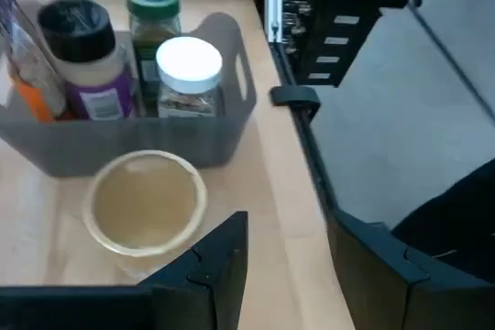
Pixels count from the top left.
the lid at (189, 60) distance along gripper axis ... 12.1 centimeters
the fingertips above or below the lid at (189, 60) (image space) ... below
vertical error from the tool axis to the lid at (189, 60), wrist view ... 5.5 centimeters up
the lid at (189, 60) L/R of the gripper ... left
